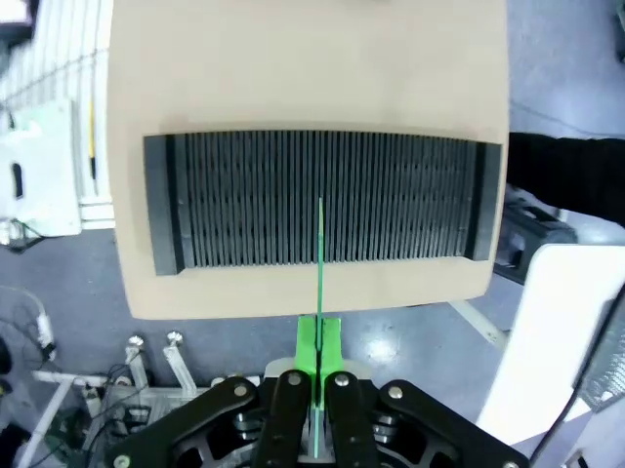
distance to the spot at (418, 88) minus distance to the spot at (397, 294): -0.091 m
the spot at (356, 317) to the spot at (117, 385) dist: 1.227 m
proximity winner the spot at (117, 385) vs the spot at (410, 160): the spot at (410, 160)
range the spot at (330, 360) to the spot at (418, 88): 0.443 m
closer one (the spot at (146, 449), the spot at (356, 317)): the spot at (146, 449)
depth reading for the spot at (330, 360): 0.119 m
